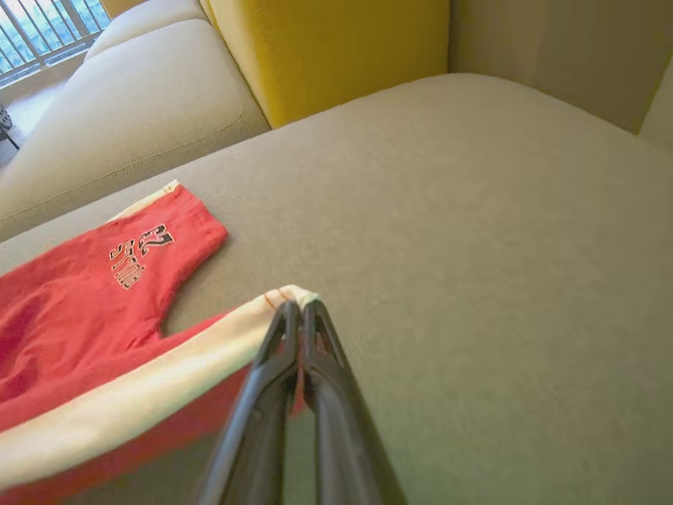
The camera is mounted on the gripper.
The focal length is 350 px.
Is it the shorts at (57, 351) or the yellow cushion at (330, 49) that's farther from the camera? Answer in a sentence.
In this photo, of the shorts at (57, 351) and the yellow cushion at (330, 49), the more distant one is the yellow cushion.
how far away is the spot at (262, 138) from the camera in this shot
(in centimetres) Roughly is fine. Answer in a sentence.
The range from the camera to the spot at (262, 138) is 43 centimetres.
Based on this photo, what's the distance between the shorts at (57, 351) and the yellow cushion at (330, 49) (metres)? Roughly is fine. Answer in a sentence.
The yellow cushion at (330, 49) lies at a distance from the shorts at (57, 351) of about 0.53 metres.
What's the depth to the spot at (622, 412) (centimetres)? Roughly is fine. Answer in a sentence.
In camera coordinates, the spot at (622, 412) has a depth of 18 centimetres.
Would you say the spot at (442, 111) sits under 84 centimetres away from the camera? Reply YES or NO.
YES
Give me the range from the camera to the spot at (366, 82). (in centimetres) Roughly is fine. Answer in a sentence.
Along the camera's viewing axis, the spot at (366, 82) is 59 centimetres out.
